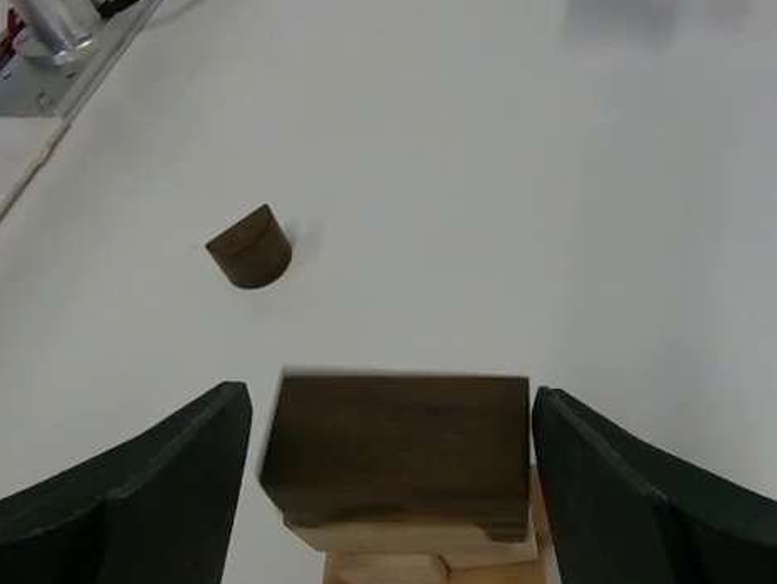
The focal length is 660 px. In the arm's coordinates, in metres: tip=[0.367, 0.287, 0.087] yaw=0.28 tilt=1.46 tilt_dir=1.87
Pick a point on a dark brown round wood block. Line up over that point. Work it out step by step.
Dark brown round wood block: at (254, 251)
Going straight down, the gripper lands at: (391, 426)
Offset right in the picture ~ -0.078 m
Offset up in the picture ~ 0.128 m
Picture right, in the arm's axes = (cos(yaw), sin(yaw)) = (cos(0.28), sin(0.28)) = (0.961, 0.276)
Picture up, in the arm's axes = (-sin(yaw), cos(yaw)) = (-0.276, 0.961)
Move = offset right * picture right + offset up * picture up = -0.078 * (0.961, 0.276) + 0.128 * (-0.276, 0.961) = (-0.110, 0.101) m
Goal = tip + move = (0.367, 0.287) + (-0.110, 0.101) = (0.257, 0.388) m
Distance to move = sqrt((-0.110)**2 + 0.101**2) = 0.149 m
Lined up already (within 0.02 m)? 0.149 >= 0.02, so no
